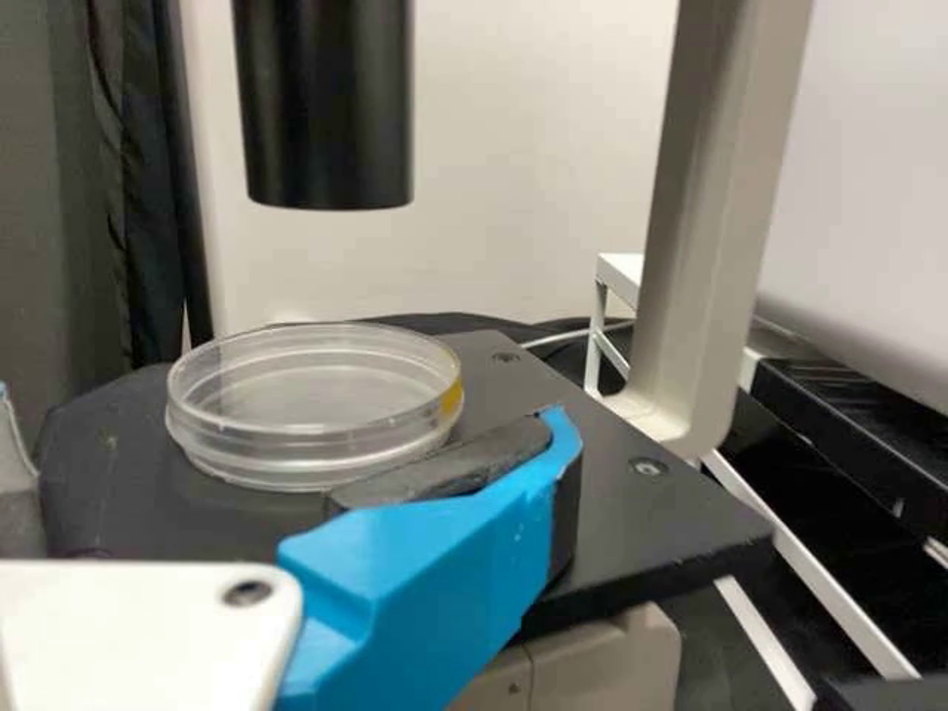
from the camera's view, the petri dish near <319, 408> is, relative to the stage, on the left.
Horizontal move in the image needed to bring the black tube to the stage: right.
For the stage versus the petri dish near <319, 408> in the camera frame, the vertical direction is down.
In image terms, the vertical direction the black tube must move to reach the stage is down.
